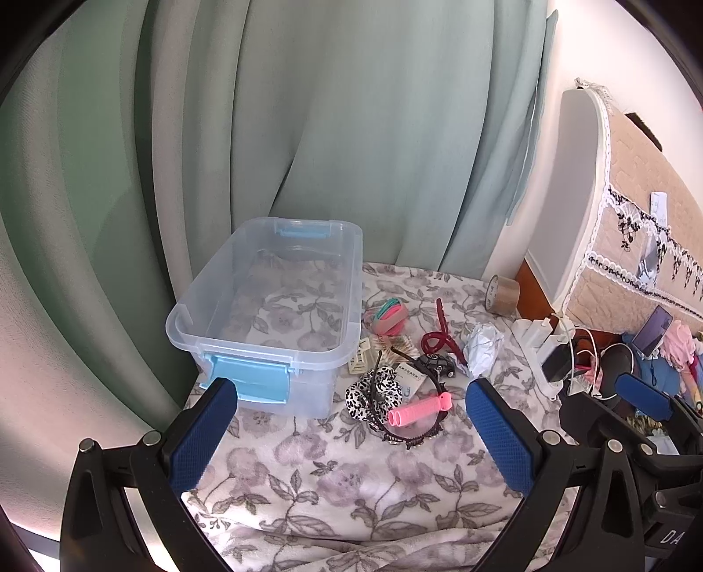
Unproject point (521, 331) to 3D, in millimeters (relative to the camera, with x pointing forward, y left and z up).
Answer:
(482, -358, -62)

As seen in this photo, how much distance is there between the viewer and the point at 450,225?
1.788ft

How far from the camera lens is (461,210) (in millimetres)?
536

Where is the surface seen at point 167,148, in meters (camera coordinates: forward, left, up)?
(0.251, 0.241, 0.202)

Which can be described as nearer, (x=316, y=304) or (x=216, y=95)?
(x=216, y=95)

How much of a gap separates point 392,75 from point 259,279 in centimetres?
50.1

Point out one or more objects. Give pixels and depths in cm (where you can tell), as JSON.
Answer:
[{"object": "tape roll", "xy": [503, 296], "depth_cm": 51.2}, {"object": "clear plastic bin", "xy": [206, 308]}]

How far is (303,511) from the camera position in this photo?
245 millimetres

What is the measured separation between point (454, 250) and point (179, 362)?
26.74 inches

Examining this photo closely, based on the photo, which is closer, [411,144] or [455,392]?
[455,392]

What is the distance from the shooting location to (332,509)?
25.1 cm

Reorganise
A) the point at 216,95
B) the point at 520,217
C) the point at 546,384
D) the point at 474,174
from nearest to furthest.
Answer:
the point at 216,95, the point at 546,384, the point at 474,174, the point at 520,217

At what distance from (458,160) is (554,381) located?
0.45 metres

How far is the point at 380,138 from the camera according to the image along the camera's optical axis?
42.8cm

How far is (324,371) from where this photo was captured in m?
0.26

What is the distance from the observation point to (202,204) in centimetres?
38.0

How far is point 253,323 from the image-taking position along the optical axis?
482 millimetres

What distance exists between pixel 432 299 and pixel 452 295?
5.8 centimetres
